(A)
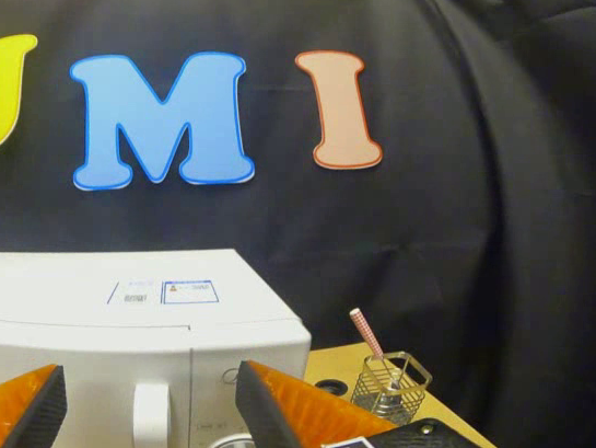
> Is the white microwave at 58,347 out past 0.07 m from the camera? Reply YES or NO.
YES
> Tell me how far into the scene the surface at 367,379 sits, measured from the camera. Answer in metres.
The depth is 0.407 m.
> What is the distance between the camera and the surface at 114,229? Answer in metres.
Roughly 0.567 m.
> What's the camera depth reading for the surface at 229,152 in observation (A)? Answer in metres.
Approximately 0.614 m.
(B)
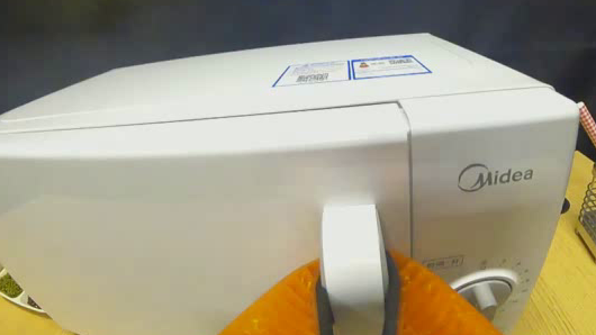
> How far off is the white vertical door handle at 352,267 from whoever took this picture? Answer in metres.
0.110 m.
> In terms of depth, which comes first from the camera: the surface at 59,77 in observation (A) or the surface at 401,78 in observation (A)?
The closer one is the surface at 59,77 in observation (A).
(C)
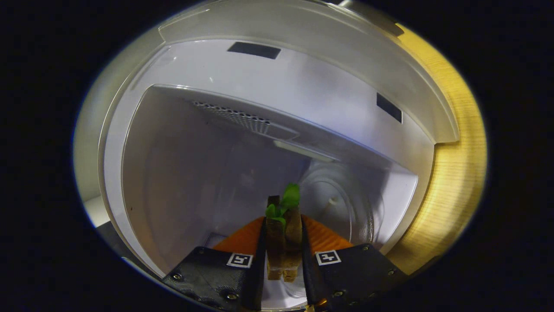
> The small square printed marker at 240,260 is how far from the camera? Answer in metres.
The small square printed marker at 240,260 sits about 0.060 m away.
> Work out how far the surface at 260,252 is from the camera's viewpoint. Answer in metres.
It's roughly 0.074 m from the lens.
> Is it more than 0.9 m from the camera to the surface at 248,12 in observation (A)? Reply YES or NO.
NO
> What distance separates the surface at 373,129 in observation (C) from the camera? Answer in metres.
That's 0.062 m.
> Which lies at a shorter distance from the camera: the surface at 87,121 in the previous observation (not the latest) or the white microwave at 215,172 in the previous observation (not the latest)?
The white microwave at 215,172 in the previous observation (not the latest) is nearer the lens.
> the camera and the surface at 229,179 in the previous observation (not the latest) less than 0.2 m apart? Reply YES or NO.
YES
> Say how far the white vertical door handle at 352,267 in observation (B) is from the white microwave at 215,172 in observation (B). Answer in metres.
~0.057 m
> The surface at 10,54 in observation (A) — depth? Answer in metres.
Roughly 0.476 m from the viewpoint.
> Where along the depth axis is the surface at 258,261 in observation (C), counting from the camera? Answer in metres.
I'd say 0.064 m.
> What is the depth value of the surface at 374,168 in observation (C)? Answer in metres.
Roughly 0.108 m.
